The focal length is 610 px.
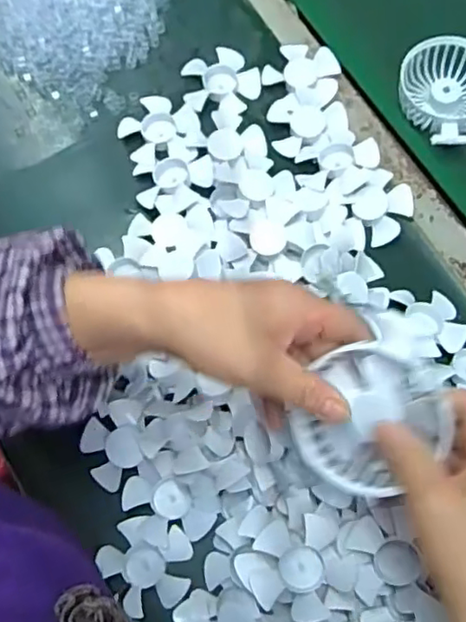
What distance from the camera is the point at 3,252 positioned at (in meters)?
0.356

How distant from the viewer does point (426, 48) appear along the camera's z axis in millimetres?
614

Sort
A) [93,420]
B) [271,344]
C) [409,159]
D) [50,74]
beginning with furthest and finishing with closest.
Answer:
[50,74] → [409,159] → [93,420] → [271,344]

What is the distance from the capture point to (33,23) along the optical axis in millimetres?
656

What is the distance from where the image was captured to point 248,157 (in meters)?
0.579

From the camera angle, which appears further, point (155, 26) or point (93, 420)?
point (155, 26)

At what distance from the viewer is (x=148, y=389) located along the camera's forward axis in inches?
18.80

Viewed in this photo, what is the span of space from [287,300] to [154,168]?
295 mm

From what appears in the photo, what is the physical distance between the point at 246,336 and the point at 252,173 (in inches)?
10.82

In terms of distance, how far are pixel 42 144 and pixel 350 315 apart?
1.317 ft

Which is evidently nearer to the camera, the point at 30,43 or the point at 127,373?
the point at 127,373

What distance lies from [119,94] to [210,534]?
1.365 feet

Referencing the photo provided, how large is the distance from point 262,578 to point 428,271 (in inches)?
11.50

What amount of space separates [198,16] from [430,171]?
0.278 m

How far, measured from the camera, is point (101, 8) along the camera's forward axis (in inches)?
25.82

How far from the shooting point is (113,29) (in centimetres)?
65.3

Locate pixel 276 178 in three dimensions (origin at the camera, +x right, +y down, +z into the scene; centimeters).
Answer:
(4.1, -11.3, 56.5)

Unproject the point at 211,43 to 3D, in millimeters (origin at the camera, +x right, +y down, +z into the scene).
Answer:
(-17, -250, 646)

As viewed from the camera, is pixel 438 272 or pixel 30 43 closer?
pixel 438 272

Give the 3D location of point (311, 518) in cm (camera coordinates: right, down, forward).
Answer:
(5.4, 14.4, 40.5)

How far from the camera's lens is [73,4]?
65.5 cm

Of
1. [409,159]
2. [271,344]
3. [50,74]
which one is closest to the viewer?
[271,344]

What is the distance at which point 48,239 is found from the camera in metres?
0.358
